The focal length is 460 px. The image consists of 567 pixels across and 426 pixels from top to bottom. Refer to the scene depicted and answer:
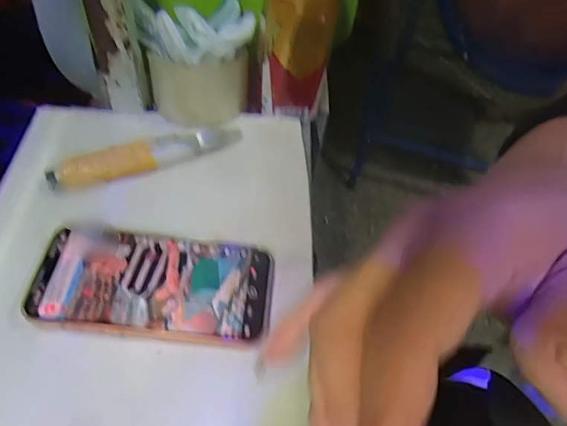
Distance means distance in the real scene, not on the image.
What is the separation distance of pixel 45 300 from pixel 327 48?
1.009ft

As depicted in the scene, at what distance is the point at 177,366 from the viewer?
0.986ft

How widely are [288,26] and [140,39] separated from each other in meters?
0.139

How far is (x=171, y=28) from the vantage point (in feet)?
1.265

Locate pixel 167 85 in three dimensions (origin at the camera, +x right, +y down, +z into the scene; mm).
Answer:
(-110, -121, 438)

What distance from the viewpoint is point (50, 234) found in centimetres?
35.4

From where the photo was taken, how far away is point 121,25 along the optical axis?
376 millimetres

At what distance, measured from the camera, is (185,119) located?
1.495ft

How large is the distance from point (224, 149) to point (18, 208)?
176mm

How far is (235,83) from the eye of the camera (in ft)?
1.453

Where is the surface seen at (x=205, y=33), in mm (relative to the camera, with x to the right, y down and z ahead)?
(-71, -163, 422)

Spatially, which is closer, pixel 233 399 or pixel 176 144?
pixel 233 399

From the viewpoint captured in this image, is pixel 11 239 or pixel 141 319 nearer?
pixel 141 319

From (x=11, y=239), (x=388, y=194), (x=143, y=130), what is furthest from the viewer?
(x=388, y=194)

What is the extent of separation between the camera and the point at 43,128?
42.1cm

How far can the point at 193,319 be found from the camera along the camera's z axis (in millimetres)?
315

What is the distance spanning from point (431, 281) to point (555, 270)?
0.143 feet

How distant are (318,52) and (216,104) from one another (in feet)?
0.358

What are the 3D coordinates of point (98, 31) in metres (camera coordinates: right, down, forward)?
(-0.153, -0.150, 0.382)

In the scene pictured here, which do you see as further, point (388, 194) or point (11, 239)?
point (388, 194)

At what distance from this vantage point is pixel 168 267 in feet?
1.109

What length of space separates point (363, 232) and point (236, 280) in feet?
3.580

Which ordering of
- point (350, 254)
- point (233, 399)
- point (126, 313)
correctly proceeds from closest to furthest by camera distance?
point (233, 399), point (126, 313), point (350, 254)
